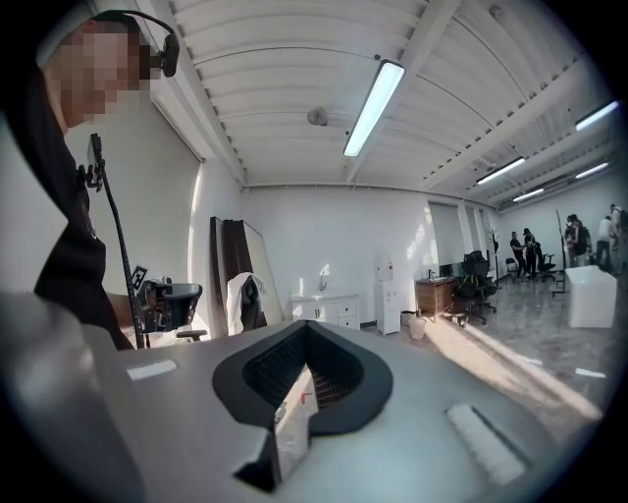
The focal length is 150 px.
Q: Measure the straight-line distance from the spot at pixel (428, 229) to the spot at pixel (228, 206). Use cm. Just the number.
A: 411.9
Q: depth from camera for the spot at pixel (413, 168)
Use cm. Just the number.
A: 241.1
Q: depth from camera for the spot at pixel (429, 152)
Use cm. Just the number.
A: 189.3
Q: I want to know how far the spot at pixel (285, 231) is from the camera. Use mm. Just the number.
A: 2677
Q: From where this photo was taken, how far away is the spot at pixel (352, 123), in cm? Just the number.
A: 155.3
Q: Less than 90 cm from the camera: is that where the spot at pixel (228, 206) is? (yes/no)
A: No.
